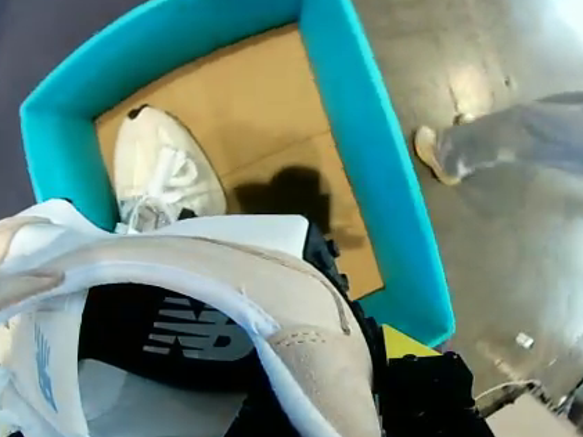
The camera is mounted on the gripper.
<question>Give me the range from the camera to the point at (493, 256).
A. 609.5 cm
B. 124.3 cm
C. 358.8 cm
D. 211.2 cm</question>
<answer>B.</answer>
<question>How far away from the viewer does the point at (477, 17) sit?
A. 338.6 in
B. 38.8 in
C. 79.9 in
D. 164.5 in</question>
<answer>B.</answer>
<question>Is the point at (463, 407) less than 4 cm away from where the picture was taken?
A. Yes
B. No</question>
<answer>B.</answer>
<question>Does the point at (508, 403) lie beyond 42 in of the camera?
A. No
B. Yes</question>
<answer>B.</answer>
